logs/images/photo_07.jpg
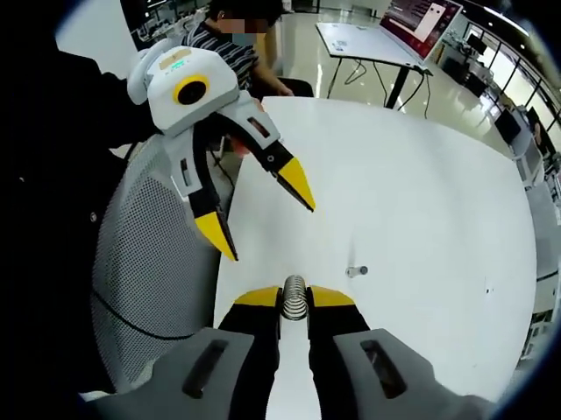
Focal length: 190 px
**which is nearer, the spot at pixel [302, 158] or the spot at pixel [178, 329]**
the spot at pixel [178, 329]

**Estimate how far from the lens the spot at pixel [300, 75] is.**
73.3 inches

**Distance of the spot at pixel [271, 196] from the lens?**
12.4 inches

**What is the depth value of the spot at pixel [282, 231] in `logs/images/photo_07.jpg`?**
11.4 inches

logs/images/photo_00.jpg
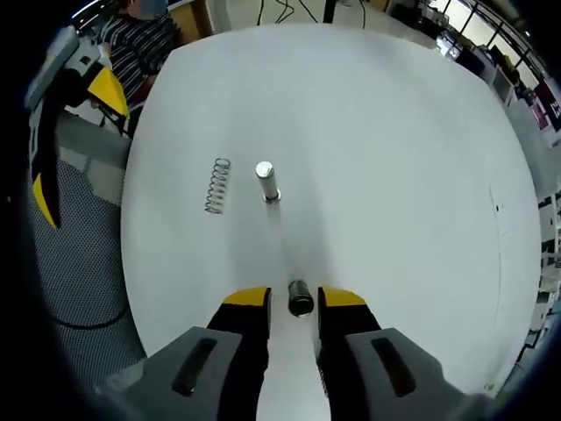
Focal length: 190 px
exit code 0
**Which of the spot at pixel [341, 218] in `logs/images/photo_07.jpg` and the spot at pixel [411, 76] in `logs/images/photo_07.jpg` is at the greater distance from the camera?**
the spot at pixel [411, 76] in `logs/images/photo_07.jpg`

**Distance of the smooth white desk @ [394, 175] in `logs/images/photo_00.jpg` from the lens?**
7.0 inches

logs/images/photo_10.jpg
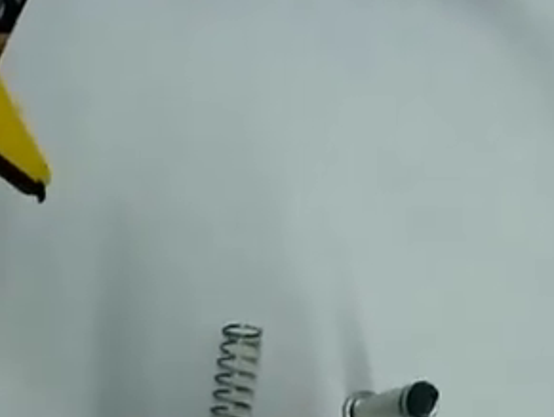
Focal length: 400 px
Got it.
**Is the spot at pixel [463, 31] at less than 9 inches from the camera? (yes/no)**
no

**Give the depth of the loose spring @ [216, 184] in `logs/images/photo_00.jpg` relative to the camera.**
6.9 inches

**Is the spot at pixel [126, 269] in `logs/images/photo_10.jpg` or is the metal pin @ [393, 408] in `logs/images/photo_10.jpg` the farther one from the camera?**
the spot at pixel [126, 269] in `logs/images/photo_10.jpg`

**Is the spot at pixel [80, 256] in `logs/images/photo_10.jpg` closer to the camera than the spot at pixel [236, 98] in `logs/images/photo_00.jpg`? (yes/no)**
yes

